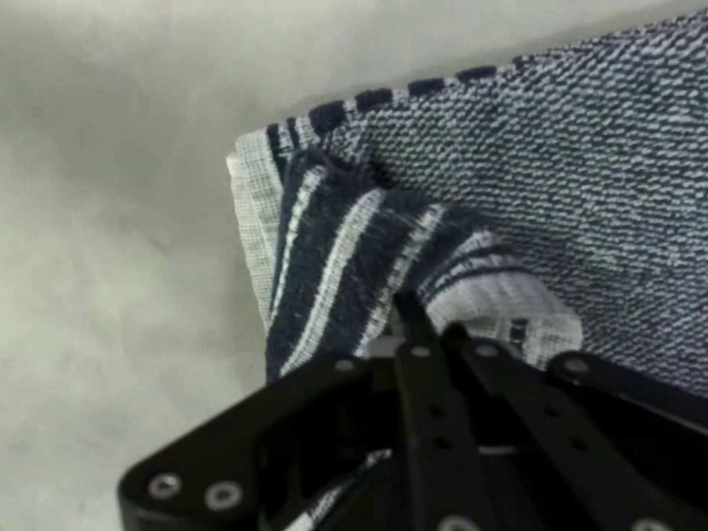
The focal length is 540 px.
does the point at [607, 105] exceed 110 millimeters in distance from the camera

yes

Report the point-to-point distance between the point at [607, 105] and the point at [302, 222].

115 millimeters

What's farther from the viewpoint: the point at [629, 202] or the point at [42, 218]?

the point at [42, 218]

